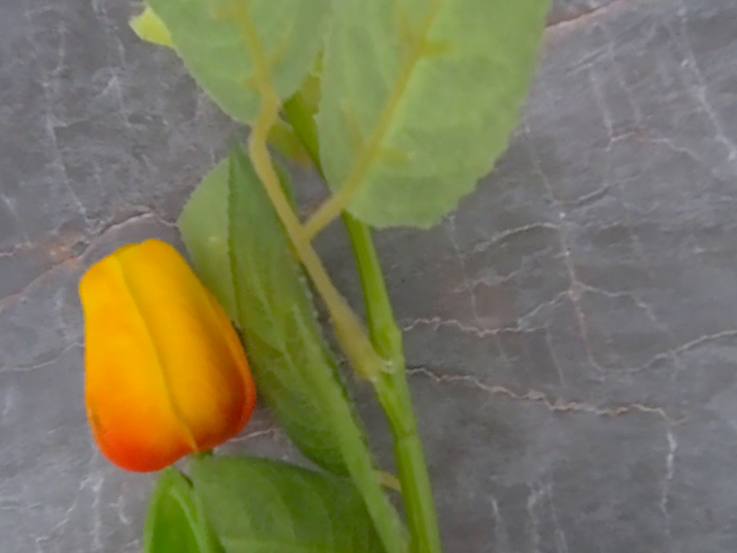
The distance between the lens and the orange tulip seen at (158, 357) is 0.10 m.
